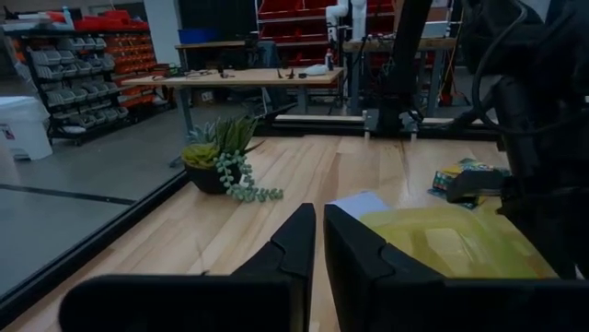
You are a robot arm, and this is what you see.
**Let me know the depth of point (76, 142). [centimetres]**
~322.7 centimetres.

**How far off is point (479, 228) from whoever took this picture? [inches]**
~14.3 inches.

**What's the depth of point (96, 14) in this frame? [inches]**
~138.0 inches.

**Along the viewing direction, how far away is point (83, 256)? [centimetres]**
~36.3 centimetres.

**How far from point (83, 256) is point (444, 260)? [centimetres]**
~42.8 centimetres.

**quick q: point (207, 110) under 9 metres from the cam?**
Yes.

